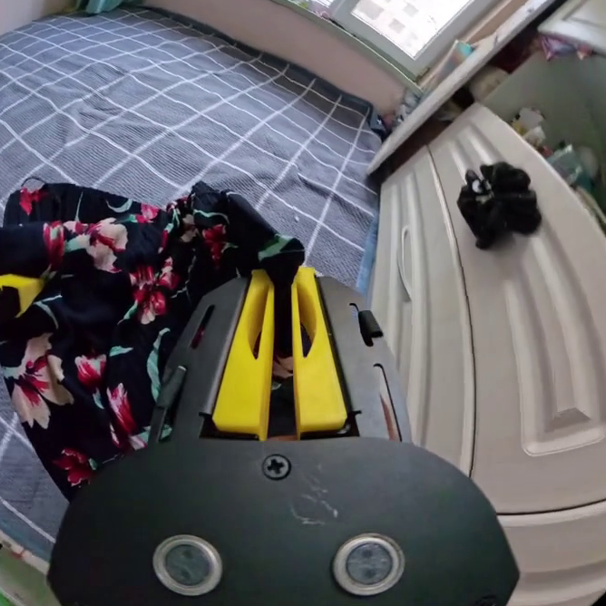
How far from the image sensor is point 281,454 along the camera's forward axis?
5.2cm

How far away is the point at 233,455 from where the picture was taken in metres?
0.050

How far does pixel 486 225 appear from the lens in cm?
33.4

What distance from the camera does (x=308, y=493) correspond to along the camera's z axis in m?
0.045

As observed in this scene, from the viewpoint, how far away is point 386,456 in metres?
0.051

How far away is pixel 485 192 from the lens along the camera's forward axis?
1.123ft

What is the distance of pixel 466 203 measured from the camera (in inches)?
14.56

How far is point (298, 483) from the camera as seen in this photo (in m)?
0.046

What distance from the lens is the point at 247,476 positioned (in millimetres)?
47
